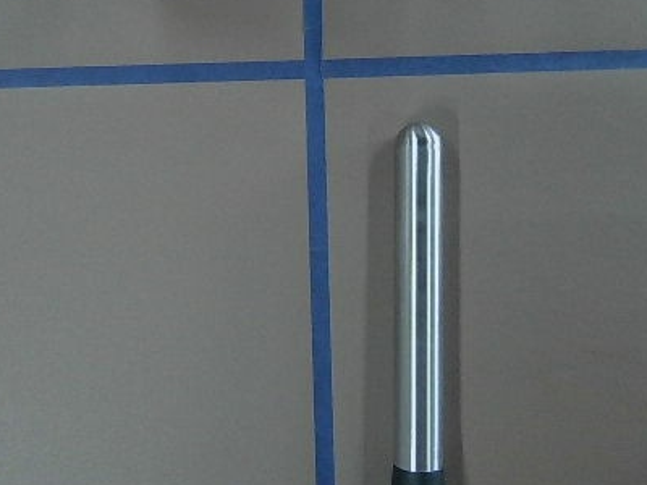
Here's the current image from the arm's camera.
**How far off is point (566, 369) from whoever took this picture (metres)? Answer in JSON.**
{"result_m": 0.408}

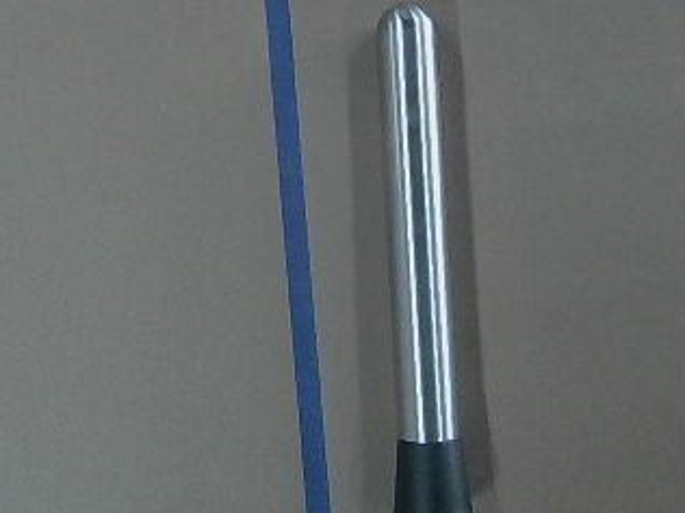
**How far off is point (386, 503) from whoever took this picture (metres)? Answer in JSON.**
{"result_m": 0.423}

